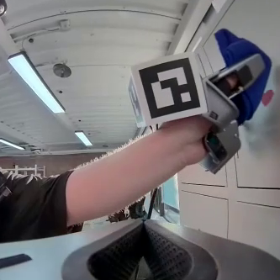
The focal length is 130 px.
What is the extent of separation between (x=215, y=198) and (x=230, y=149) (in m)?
0.224

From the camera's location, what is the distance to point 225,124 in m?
0.126

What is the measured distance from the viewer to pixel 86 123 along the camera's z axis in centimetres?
314.4

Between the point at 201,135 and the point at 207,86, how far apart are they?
5.8 cm

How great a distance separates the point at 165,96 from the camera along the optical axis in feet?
0.404

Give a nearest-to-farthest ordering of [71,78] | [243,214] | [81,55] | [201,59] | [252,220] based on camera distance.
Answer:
[252,220], [243,214], [201,59], [81,55], [71,78]

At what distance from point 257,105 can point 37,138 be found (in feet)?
15.706

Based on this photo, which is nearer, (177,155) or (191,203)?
(177,155)

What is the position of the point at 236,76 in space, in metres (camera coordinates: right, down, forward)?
(0.110, -0.079, 0.122)

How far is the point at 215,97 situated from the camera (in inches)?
4.66

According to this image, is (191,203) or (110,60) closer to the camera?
(191,203)

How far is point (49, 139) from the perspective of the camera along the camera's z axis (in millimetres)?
3684

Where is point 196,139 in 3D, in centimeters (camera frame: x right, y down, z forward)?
(6.9, -0.2, 14.9)

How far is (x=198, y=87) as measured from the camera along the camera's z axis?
0.379ft

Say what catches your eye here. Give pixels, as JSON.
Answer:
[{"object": "cloth", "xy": [242, 52]}]

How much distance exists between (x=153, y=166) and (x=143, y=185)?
33mm

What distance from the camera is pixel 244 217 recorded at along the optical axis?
0.186m

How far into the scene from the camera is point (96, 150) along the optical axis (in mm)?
4631
